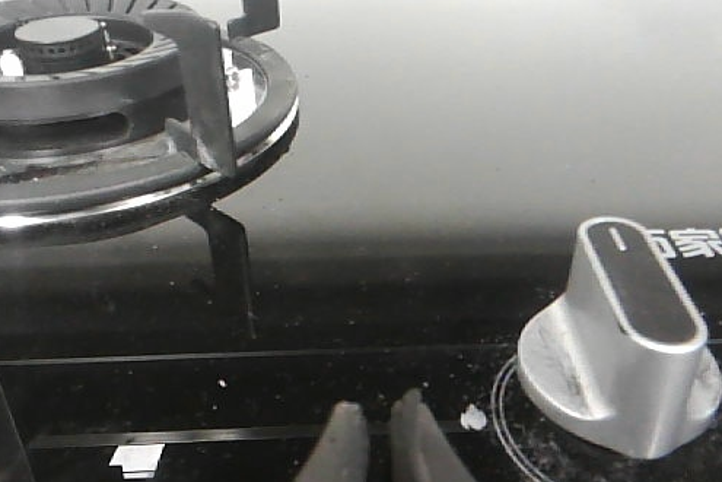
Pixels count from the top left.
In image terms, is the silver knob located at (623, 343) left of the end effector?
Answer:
no
